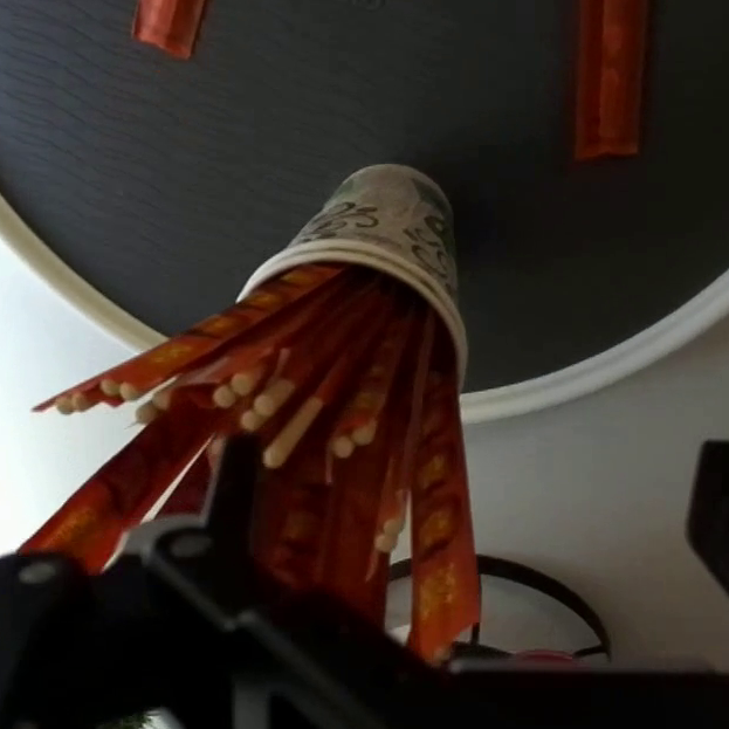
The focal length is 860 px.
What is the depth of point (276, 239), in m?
0.430
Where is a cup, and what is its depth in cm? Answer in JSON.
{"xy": [385, 211], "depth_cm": 34.0}
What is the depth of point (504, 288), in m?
0.418
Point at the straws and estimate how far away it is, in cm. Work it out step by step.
Pixel: (311, 426)
Edge pixels: (84, 382), (464, 482)
Apparent size = sqrt((464 - 84)^2 + (482 - 382)^2) = 393 px
Physical size: about 10.7 cm
Distance from the camera = focal length * physical size / apparent size = 860 * 10.7 / 393 = 23.4 cm
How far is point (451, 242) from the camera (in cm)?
37.9
